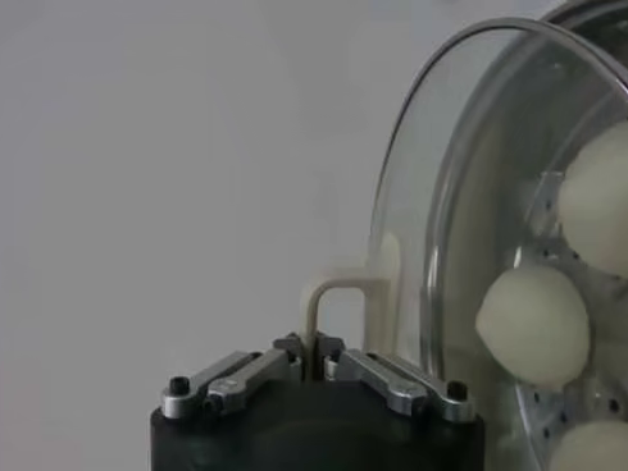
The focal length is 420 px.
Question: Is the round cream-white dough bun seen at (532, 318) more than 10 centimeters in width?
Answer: No.

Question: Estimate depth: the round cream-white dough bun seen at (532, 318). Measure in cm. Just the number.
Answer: 25.7

